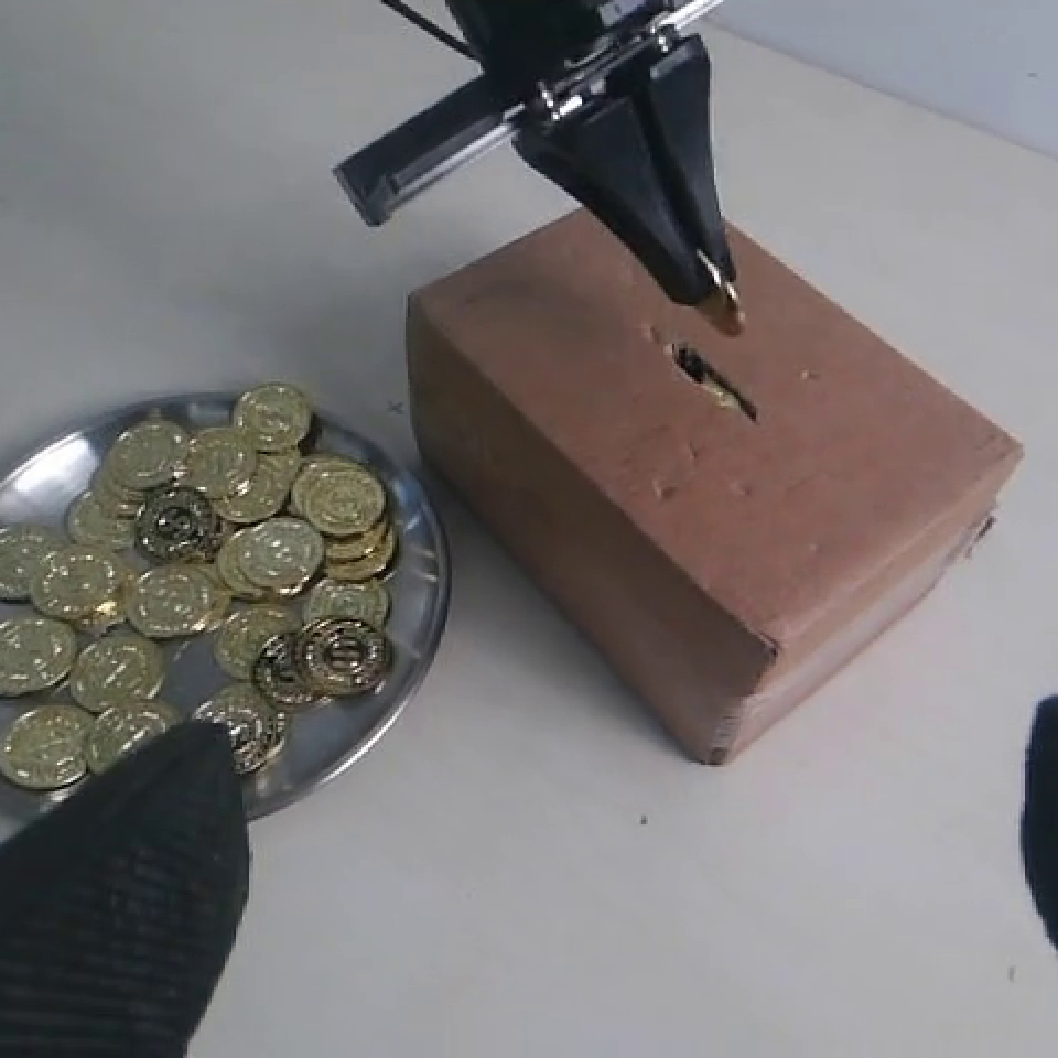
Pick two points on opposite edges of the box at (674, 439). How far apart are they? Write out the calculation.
Real span ≈ 16.3 cm
Edge pixels: (528, 572), (830, 300)
Span in pixels = √((830 − 528)² + (572 − 300)²) = 406 px
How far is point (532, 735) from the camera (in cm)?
42.3
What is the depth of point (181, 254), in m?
0.565
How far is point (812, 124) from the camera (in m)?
0.682
